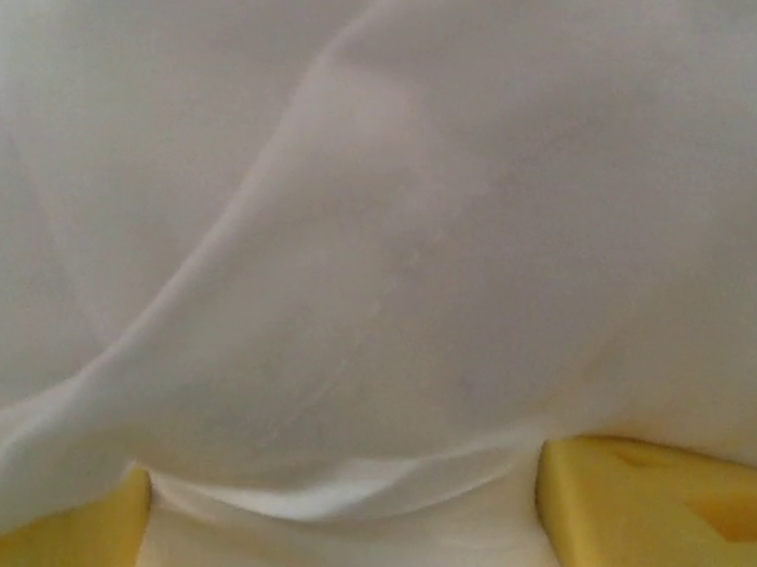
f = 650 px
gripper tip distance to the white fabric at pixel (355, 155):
4.6 cm
